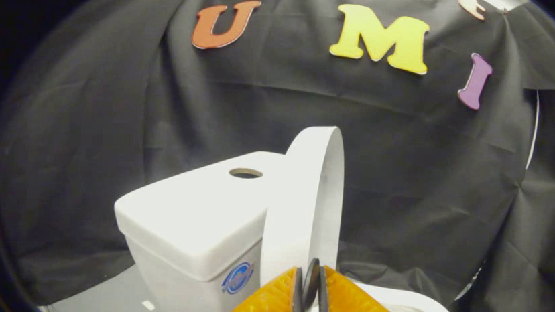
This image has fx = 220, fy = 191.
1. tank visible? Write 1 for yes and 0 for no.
1
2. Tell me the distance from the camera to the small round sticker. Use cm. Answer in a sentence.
The depth is 16.6 cm.
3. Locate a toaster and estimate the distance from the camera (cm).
This image doesn't seem to have a toaster in it.
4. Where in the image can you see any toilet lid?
(306, 203)
